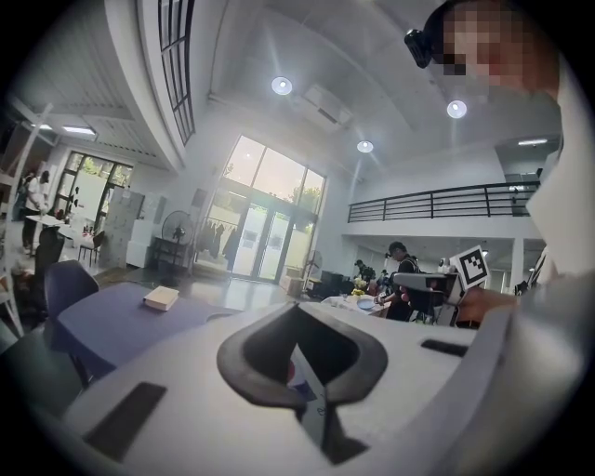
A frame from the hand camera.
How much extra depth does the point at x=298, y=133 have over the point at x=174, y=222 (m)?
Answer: Roughly 2.65 meters.
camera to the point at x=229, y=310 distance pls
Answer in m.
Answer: Roughly 1.23 meters from the viewpoint.
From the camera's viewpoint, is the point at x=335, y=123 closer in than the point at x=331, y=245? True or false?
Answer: True.
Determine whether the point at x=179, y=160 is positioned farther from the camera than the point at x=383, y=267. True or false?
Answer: False.
